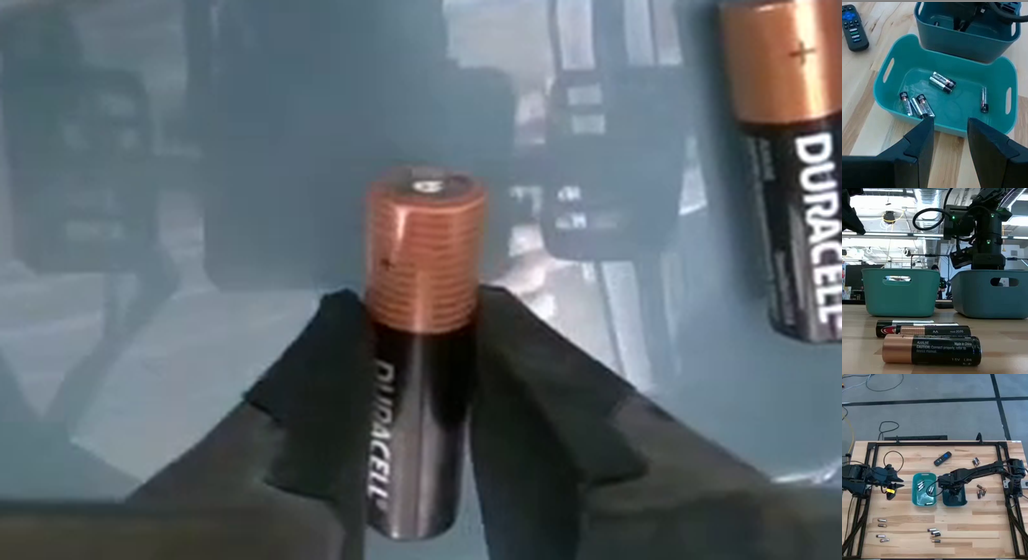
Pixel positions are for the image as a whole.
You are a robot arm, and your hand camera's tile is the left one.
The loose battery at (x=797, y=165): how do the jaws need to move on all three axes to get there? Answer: Right 5.0 cm, up 2.2 cm and forward 0.5 cm.
